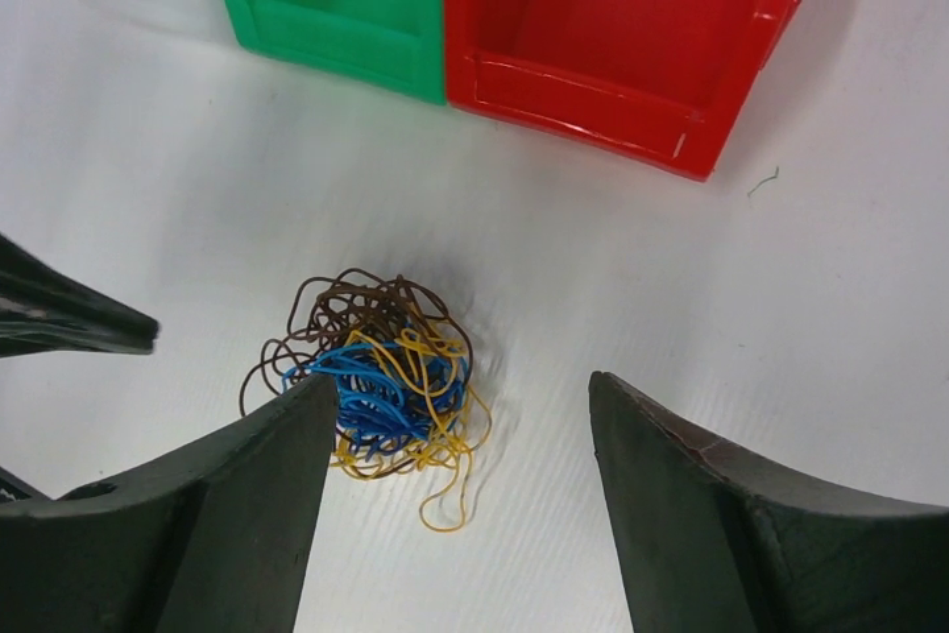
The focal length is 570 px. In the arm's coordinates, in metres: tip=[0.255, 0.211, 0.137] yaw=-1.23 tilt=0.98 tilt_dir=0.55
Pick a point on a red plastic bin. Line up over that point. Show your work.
Red plastic bin: pixel (633, 69)
Spot straight below the gripper: (540, 370)
Offset right in the picture ≈ 0.045 m
Offset up in the picture ≈ 0.140 m
Picture right, in the arm's axes = (cos(yaw), sin(yaw)) = (cos(-1.23), sin(-1.23)) = (0.334, -0.942)
Picture up, in the arm's axes = (-sin(yaw), cos(yaw)) = (0.942, 0.334)
Move = offset right × picture right + offset up × picture up = 0.045 × (0.334, -0.942) + 0.140 × (0.942, 0.334) = (0.147, 0.004) m
Target = tip + move = (0.255, 0.211) + (0.147, 0.004) = (0.402, 0.215) m
Length of the move = √(0.147² + 0.004²) = 0.147 m
Lined up already (within 0.02 m)? 0.147 ≥ 0.02, so no
